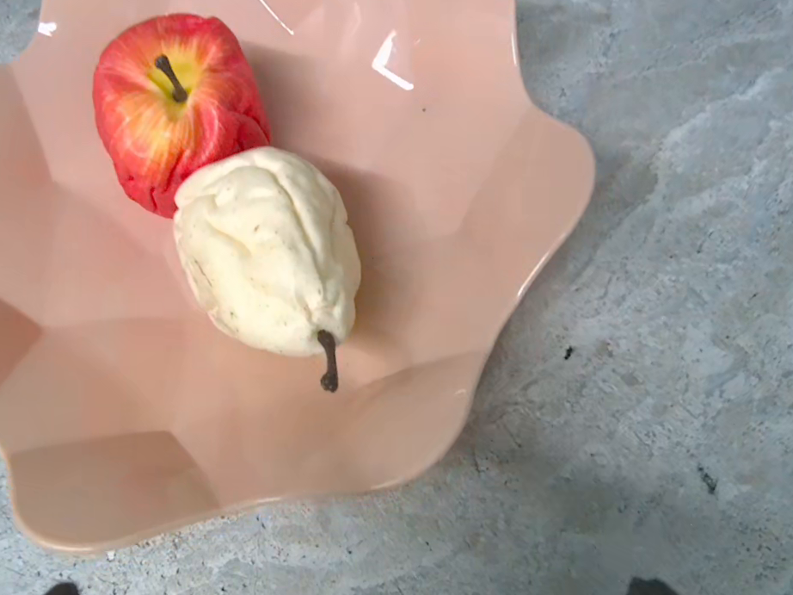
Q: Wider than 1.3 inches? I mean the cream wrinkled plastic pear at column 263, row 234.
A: yes
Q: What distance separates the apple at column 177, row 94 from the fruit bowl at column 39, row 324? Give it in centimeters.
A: approximately 9.8 centimeters
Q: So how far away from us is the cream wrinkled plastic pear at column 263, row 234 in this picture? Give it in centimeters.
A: approximately 17.9 centimeters
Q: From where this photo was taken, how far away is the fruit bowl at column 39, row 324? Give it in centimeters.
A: approximately 22.3 centimeters
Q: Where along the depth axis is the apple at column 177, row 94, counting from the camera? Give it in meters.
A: approximately 0.207 meters
